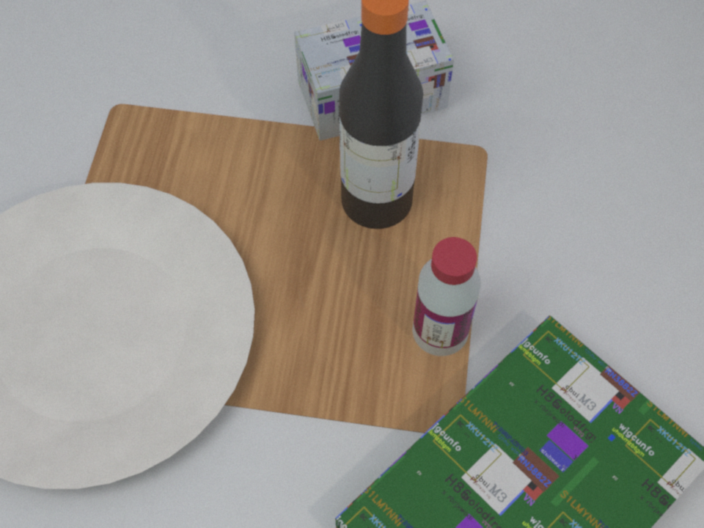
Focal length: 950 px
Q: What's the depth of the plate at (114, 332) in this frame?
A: 73.2 cm
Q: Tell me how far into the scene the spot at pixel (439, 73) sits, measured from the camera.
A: 79.5 cm
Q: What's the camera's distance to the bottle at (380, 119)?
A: 65.7 cm
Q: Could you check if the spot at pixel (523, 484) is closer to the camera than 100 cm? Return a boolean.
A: True
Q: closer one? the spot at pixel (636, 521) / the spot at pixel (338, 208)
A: The spot at pixel (636, 521)
